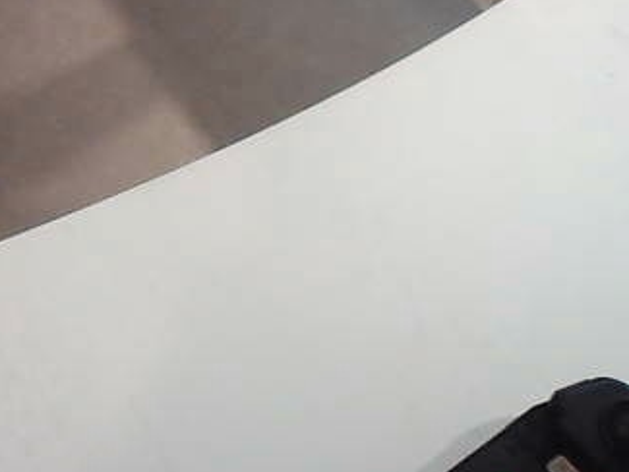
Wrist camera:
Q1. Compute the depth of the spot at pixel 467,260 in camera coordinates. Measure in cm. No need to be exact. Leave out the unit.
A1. 42

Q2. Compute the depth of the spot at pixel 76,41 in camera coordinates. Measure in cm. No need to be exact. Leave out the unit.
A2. 124

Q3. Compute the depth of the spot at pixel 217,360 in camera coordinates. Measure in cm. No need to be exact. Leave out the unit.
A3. 36

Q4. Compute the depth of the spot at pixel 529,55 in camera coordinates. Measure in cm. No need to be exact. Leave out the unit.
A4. 50

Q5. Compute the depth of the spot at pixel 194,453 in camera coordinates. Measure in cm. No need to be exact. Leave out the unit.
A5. 34

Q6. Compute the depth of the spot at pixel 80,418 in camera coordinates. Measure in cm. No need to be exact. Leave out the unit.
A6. 33

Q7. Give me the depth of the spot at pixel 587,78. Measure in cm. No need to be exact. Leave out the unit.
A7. 50

